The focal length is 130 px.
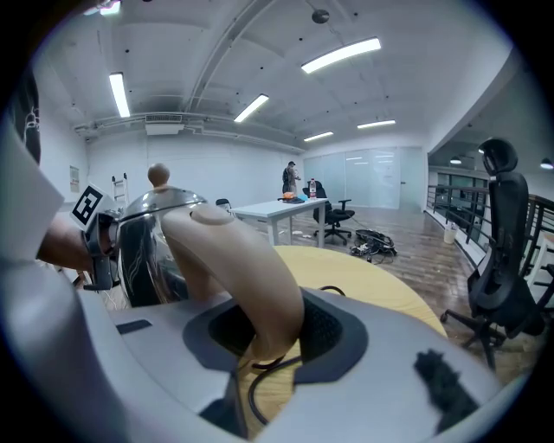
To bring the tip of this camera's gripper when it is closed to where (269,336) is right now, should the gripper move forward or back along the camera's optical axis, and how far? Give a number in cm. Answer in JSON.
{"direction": "back", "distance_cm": 2.6}

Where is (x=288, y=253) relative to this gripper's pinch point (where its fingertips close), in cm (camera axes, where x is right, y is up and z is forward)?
(4.2, -5.3, 31.7)

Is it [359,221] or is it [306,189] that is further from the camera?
[359,221]

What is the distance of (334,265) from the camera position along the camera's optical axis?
333 millimetres

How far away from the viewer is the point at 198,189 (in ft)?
11.548

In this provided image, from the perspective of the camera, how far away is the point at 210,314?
0.076m

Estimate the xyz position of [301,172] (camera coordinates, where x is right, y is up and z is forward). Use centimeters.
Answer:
(119.0, 245.0, 632.3)

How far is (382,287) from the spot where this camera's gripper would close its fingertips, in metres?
0.276

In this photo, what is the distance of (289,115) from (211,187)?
3840mm

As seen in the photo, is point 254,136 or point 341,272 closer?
point 341,272

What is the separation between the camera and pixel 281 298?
79 mm

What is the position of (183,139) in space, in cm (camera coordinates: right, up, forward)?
(-280.4, 240.1, 297.9)

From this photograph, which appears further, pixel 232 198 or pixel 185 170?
pixel 232 198

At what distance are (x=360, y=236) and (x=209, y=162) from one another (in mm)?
4425

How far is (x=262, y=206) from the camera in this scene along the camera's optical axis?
1236 mm

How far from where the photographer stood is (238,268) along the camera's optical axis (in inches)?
3.01

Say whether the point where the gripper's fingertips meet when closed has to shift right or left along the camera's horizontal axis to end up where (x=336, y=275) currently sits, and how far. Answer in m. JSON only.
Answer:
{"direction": "right", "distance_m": 0.150}

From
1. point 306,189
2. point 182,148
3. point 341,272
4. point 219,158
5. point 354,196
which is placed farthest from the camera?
point 354,196

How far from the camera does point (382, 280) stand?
0.240 metres

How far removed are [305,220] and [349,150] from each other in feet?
13.017

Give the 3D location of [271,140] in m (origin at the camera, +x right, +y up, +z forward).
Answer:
(-0.257, 3.052, 4.492)

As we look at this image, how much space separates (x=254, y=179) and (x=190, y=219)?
16.225 ft

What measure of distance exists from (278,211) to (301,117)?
528.8cm

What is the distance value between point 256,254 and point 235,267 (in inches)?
0.60

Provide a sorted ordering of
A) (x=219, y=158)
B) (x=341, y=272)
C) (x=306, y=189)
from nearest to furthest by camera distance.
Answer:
(x=341, y=272)
(x=306, y=189)
(x=219, y=158)

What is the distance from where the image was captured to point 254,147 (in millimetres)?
4529

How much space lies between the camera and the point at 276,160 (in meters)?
5.271
